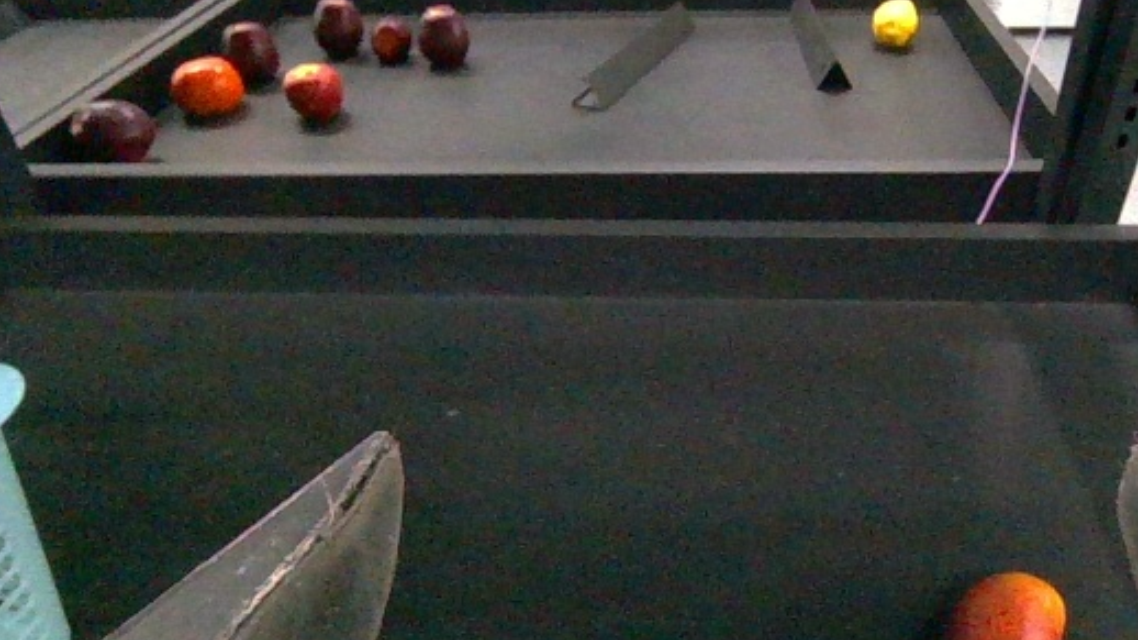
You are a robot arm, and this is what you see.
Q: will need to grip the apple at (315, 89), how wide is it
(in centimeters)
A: 7.4 centimetres.
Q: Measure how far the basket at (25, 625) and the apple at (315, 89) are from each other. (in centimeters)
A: 80.1 centimetres.
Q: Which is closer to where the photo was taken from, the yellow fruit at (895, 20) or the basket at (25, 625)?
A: The basket.
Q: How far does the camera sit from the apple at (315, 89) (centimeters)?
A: 113.6 centimetres.
